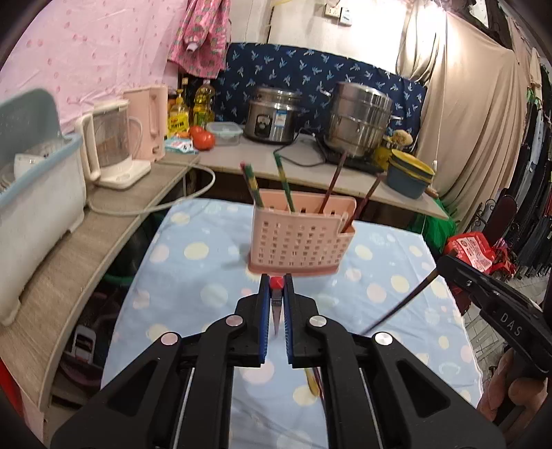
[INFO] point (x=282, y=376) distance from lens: 24.4 cm
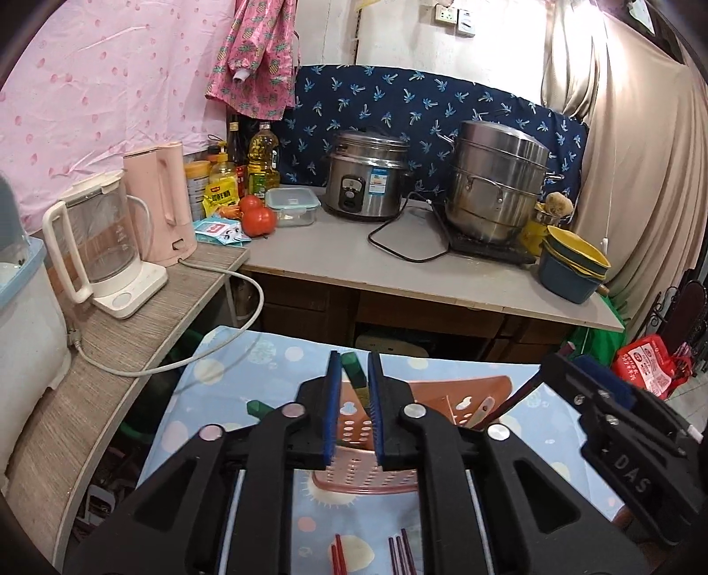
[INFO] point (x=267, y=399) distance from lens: 33.7 cm
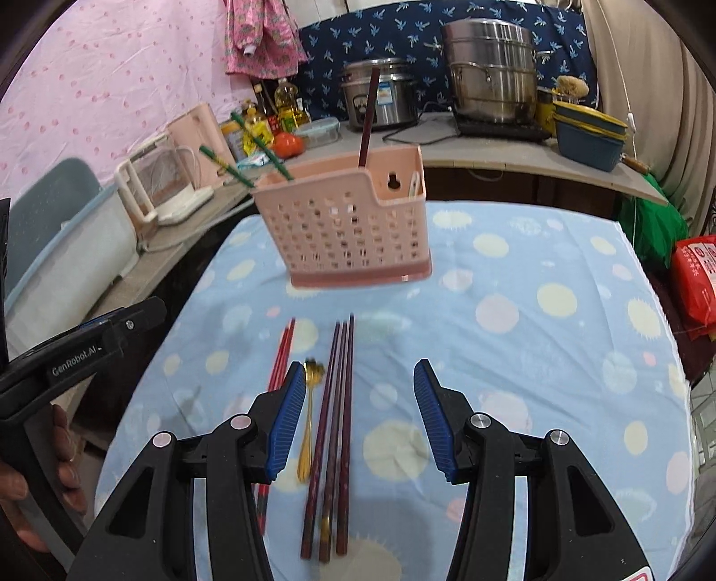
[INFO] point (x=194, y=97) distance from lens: 67.5 cm
